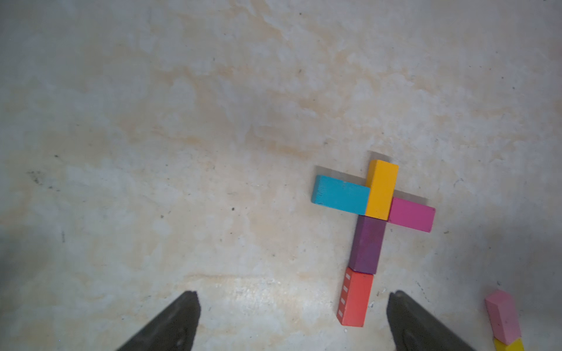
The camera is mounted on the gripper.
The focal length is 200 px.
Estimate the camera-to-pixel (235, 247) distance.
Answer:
approx. 20.5 cm
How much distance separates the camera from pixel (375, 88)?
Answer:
approx. 22.8 cm
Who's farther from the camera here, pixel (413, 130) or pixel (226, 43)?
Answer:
pixel (413, 130)
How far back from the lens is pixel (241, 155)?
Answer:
approx. 20.2 cm
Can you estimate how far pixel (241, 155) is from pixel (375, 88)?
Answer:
approx. 17.0 cm
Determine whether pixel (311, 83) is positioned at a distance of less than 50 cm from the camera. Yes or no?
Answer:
yes
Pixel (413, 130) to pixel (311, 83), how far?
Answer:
approx. 13.6 cm
